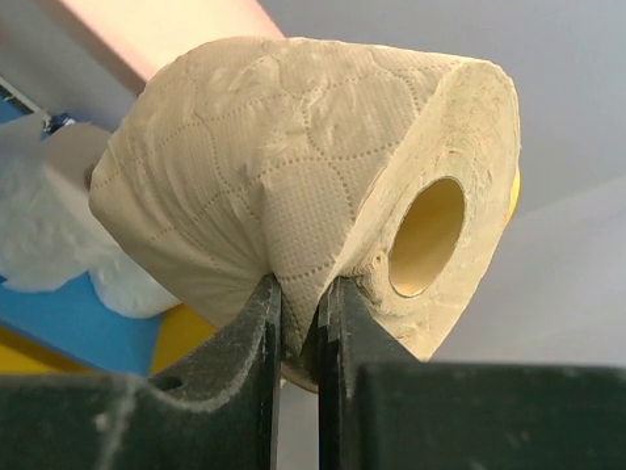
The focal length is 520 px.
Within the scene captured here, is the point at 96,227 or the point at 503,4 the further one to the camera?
the point at 503,4

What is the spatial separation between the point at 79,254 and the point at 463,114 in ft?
1.14

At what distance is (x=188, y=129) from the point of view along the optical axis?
6.20 inches

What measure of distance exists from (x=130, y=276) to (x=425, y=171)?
1.318 ft

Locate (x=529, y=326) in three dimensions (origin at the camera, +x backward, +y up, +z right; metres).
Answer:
(-0.724, -0.130, 0.309)

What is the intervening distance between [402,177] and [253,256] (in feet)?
0.15

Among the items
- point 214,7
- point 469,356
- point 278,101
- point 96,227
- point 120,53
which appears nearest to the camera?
point 278,101

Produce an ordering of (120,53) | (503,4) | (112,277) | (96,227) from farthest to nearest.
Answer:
(503,4) → (112,277) → (96,227) → (120,53)

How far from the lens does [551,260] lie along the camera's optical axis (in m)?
0.77

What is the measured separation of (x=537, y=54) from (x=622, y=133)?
0.642 ft

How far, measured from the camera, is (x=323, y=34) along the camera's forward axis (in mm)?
667

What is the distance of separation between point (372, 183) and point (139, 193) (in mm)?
83

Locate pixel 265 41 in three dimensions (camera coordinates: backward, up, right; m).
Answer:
(-0.170, 0.064, -0.016)

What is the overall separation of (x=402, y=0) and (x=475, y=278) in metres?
0.53

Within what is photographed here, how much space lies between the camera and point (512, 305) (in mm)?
762

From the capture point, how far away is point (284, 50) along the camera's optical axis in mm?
161

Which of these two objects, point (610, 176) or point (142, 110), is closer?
point (142, 110)

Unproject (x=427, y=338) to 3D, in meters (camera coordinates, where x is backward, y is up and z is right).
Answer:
(-0.185, -0.037, 0.041)

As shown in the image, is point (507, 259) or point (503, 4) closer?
point (503, 4)

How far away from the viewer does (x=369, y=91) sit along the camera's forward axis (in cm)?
13.6

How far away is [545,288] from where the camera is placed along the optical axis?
29.37 inches

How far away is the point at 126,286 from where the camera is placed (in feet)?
1.63

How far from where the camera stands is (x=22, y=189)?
390mm
